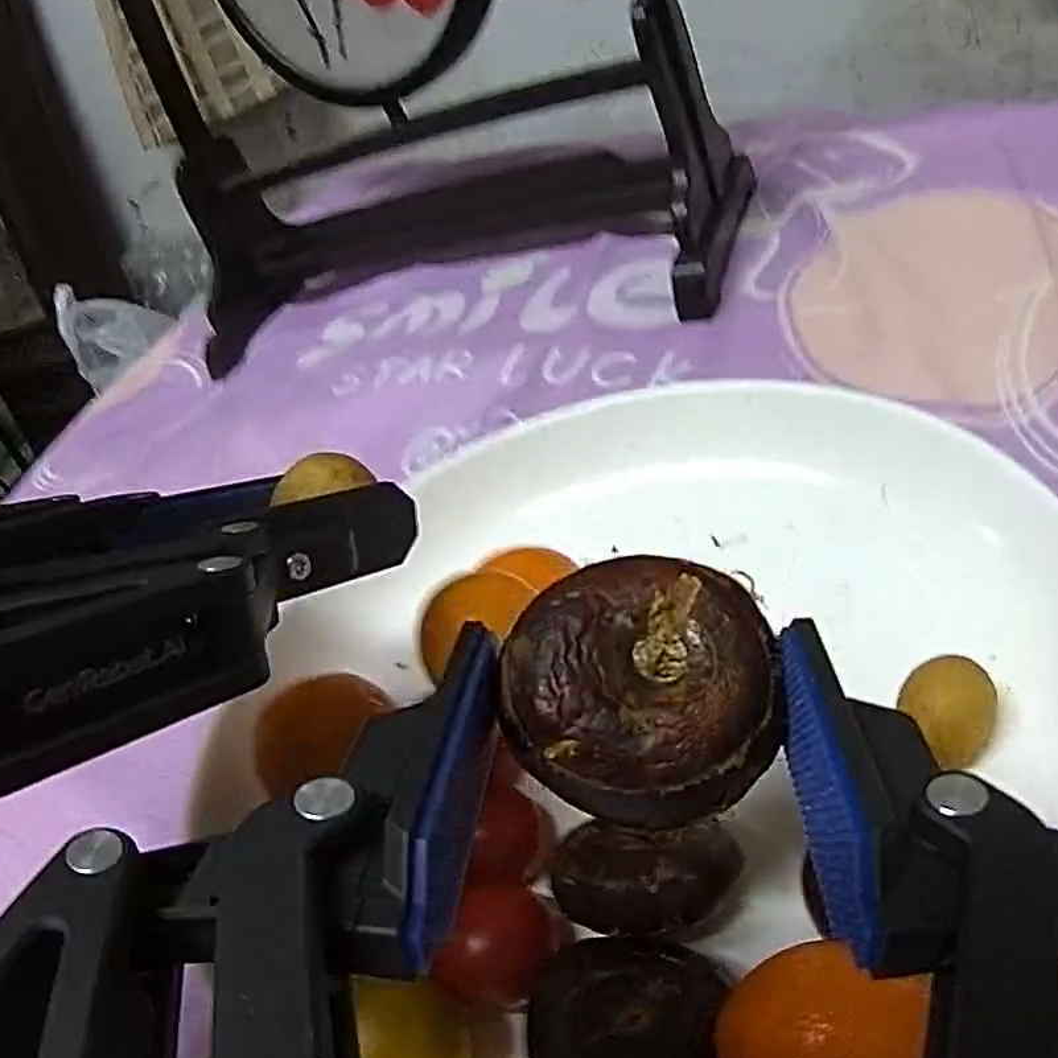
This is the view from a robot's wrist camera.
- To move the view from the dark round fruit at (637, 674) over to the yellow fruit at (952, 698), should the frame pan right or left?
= right
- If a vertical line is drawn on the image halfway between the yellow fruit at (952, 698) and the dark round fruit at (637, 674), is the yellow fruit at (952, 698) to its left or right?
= right
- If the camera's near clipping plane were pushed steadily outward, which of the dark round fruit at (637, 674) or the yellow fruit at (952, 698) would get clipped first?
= the dark round fruit
